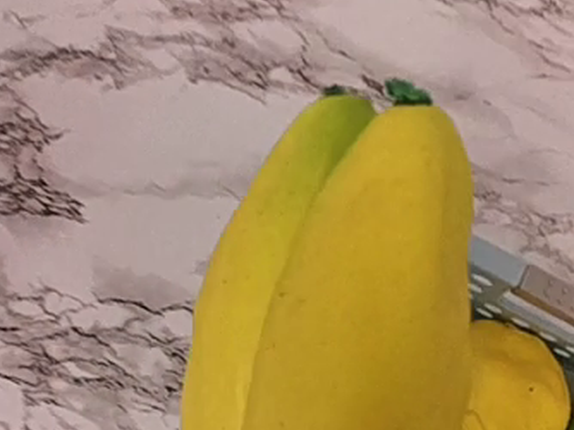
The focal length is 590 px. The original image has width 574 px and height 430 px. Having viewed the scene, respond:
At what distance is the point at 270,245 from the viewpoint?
3.92 inches

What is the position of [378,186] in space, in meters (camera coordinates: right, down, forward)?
(0.013, -0.004, 0.083)

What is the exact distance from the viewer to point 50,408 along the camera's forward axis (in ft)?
0.99

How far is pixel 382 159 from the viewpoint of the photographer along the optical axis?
85mm

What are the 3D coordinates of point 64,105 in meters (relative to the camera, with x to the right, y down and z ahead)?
(-0.136, -0.068, 0.342)

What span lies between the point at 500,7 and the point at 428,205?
299mm

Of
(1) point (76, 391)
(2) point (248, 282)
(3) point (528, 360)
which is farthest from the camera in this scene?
(1) point (76, 391)

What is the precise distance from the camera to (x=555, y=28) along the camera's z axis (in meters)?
0.32

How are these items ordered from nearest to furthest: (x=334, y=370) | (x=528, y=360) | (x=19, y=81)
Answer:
(x=334, y=370), (x=528, y=360), (x=19, y=81)

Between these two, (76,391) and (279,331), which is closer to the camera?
(279,331)

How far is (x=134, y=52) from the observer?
1.133 feet

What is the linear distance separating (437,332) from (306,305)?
0.02 meters

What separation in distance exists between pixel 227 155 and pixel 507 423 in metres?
0.20

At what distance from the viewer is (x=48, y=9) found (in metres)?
0.36

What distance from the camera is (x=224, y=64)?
337 mm

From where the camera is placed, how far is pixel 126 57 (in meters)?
0.34

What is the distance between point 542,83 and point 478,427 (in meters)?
0.20

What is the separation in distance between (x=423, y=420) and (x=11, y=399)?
30.0 cm

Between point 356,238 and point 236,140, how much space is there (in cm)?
25.1

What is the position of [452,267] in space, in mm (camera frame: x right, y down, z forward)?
(24, 7, 83)

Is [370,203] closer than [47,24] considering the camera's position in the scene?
Yes

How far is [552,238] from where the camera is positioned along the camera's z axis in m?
0.30
